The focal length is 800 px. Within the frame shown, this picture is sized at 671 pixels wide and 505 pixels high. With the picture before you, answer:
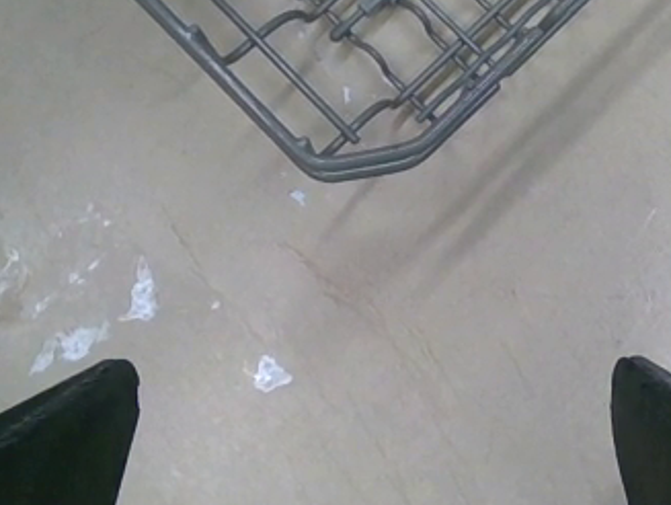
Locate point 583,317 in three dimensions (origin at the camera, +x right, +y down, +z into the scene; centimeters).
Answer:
(12.1, 3.1, 37.8)

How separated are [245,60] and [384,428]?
0.188 metres

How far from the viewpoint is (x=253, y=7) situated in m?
0.389

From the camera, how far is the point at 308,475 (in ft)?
1.250

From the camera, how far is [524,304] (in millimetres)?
379

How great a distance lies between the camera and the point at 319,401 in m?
0.382

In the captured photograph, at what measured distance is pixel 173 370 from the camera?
38.5 cm

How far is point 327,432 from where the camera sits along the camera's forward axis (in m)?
0.381

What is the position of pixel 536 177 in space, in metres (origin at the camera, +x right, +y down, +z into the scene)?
(0.098, -0.036, 0.381)

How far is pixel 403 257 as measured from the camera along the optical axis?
0.382 metres

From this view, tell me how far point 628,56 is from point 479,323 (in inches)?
5.96

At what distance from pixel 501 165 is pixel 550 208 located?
0.104ft

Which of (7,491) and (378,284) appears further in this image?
(378,284)

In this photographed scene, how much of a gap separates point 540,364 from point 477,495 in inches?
2.74

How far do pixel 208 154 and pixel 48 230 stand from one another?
83 mm

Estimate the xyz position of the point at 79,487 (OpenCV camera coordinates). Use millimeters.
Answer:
(-39, 36, 126)

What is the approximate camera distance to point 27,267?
390 mm

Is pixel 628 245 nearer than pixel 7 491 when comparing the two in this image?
No

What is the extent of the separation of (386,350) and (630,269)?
125mm

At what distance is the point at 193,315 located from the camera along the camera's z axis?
1.265ft

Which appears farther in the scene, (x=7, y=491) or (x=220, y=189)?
(x=220, y=189)
